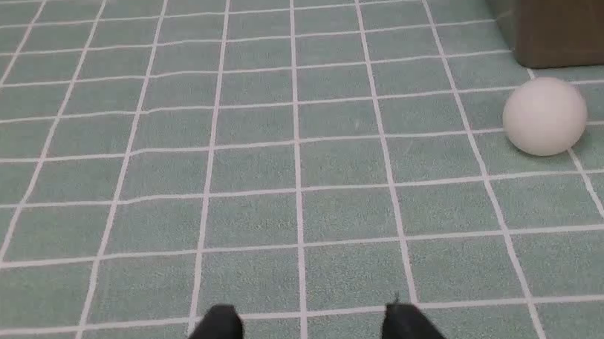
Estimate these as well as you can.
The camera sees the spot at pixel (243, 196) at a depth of 33.8 cm.
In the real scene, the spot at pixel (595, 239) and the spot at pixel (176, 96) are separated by 24.5 cm, point to point.
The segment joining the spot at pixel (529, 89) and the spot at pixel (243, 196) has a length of 15.3 cm.
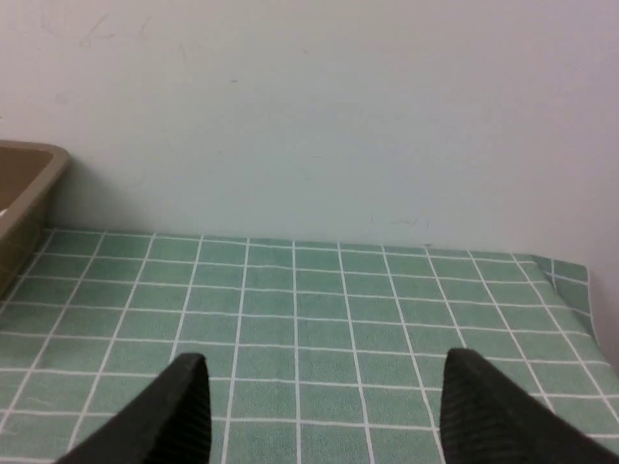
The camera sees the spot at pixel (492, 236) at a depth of 62.0 cm.
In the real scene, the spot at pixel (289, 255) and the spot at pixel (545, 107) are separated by 28.0 cm, point to point.
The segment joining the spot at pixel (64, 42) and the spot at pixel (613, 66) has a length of 48.7 cm.
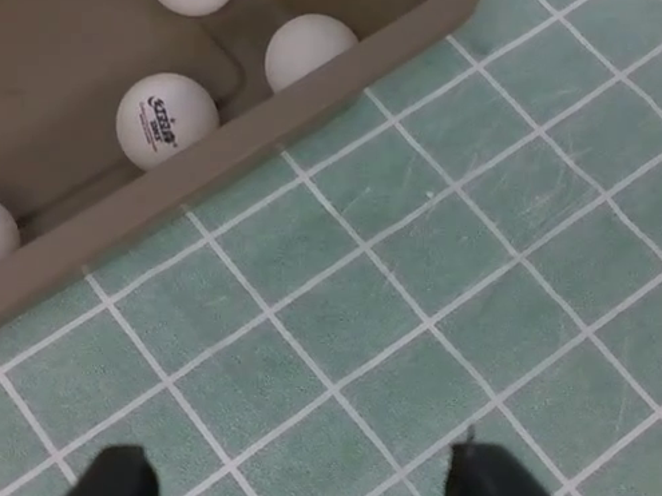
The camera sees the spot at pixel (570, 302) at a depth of 47.5 cm.
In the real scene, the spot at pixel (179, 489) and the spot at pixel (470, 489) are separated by 33.0 cm, point to point.
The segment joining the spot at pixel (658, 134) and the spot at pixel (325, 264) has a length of 15.8 cm.
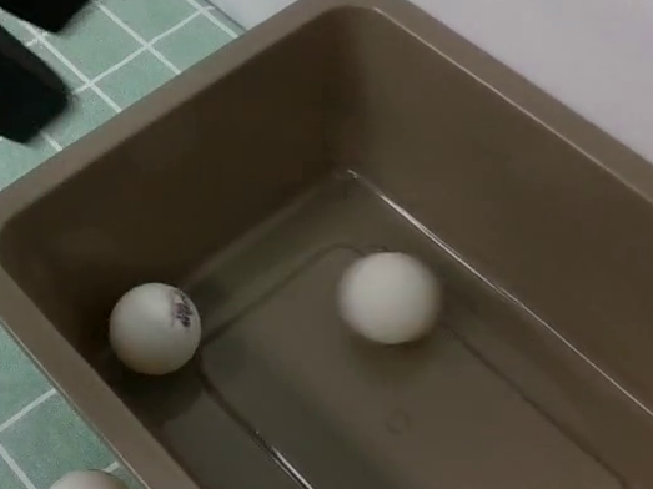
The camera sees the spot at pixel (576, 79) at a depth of 46.0 cm.
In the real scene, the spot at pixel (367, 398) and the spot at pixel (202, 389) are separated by 7.2 cm, point to point.
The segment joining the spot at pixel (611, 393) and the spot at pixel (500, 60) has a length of 14.9 cm.
